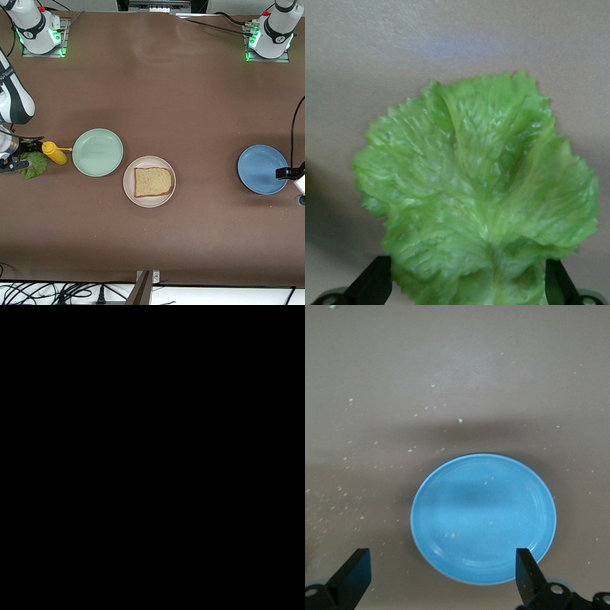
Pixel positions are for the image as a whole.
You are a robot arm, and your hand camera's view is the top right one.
1. Is the lettuce at 479,207 less than 43 mm from where the fingers end? Answer yes or no.
no
